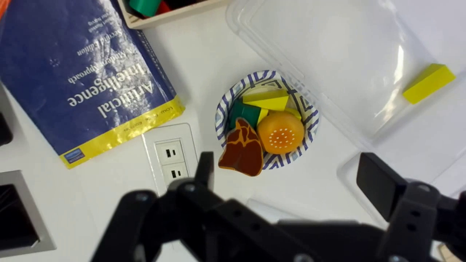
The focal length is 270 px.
Quick one: depth of the green block at <241, 110>, in inches? Just the number. Answer: 14.8
How far should the jaws open to grab the yellow block at <435, 76>, in inches? Just the number. Answer: 1.3
Find the distance between the yellow block at <435, 76> and the camera. I need it in inches. Just the number. Answer: 15.4
how far away is the green block at <241, 110> from the yellow block at <435, 76>
I need it in inches. Just the number. Answer: 11.3
